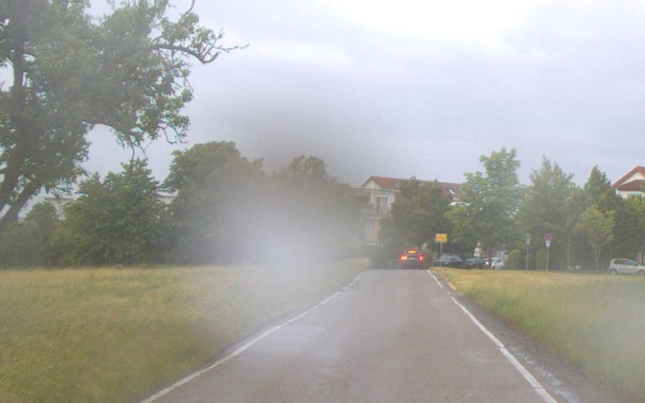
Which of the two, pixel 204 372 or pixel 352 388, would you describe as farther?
pixel 204 372

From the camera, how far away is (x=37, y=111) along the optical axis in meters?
18.8

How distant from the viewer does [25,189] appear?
20935mm

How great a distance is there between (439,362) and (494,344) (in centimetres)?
370

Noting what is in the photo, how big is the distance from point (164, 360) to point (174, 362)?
93 centimetres

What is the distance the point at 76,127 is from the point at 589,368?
9.78m

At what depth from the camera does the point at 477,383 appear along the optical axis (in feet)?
45.1

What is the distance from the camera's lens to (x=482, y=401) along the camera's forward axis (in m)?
12.1

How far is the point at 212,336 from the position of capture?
18.2m

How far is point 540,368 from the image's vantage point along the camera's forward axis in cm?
1593

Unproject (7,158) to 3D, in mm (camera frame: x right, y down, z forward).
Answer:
(-5204, -672, 20033)

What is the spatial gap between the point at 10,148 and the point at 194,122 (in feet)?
13.4

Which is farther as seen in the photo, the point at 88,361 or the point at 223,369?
the point at 223,369

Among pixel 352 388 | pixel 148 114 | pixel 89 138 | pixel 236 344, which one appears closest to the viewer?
pixel 352 388

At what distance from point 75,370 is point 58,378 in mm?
257

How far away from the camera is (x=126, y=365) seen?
532 inches

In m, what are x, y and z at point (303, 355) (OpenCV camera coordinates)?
(-0.29, 2.18, 17.25)

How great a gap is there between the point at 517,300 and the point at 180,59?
1434cm

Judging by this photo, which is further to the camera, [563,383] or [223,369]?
[223,369]

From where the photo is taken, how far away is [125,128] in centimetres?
1944

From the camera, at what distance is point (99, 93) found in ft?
61.6

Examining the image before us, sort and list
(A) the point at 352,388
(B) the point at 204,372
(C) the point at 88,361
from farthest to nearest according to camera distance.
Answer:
(B) the point at 204,372
(A) the point at 352,388
(C) the point at 88,361

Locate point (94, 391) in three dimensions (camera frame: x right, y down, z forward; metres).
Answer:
(-2.04, 1.63, 10.64)
